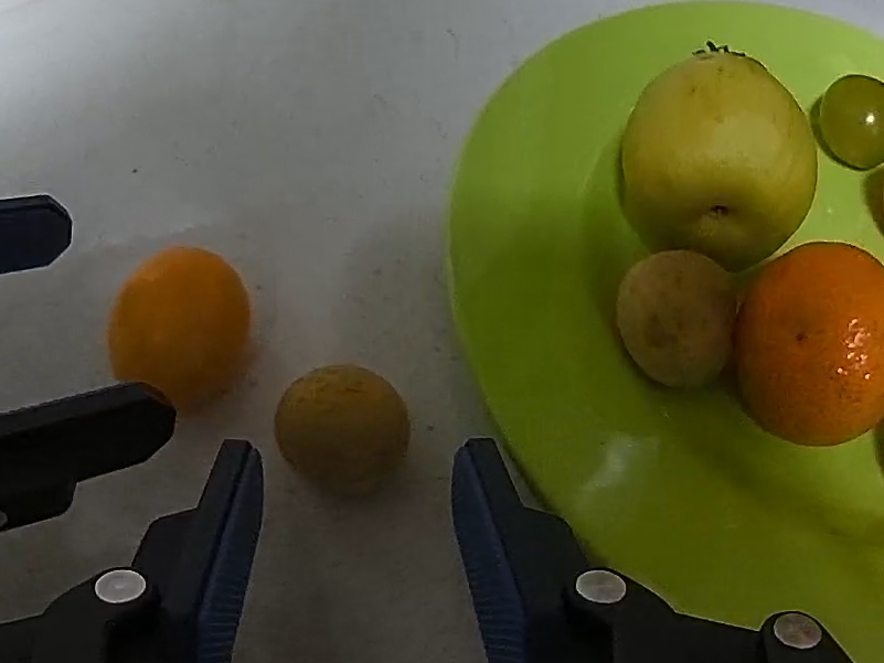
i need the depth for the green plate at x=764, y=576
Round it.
10cm.

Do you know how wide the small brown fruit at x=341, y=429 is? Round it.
3cm.

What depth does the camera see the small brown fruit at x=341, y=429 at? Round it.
13cm.

